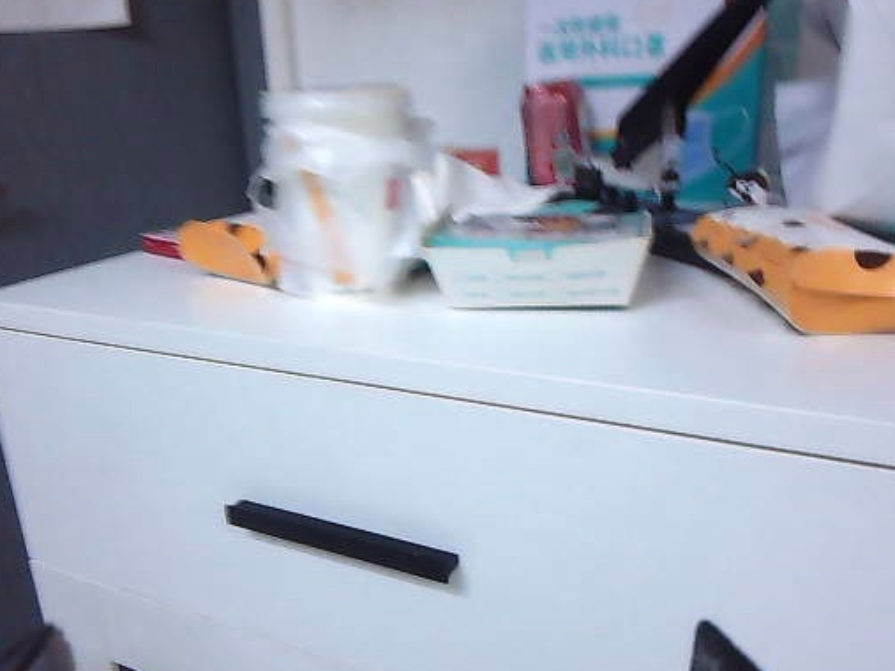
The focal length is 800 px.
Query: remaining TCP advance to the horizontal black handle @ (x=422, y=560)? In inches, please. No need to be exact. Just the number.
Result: 9
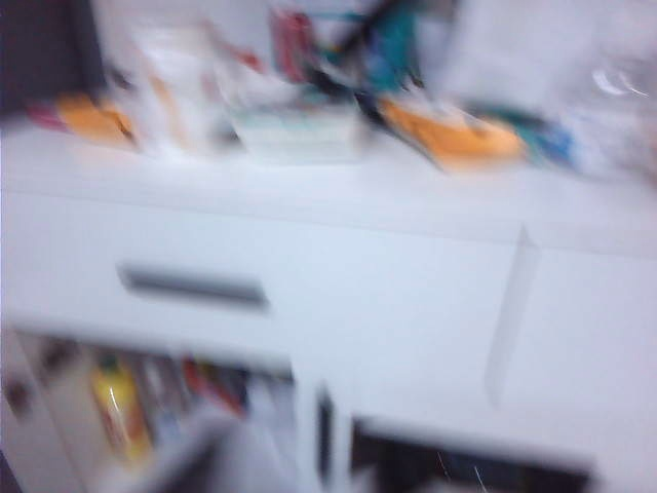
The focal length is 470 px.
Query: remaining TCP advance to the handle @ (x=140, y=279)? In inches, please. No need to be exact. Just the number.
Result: 13
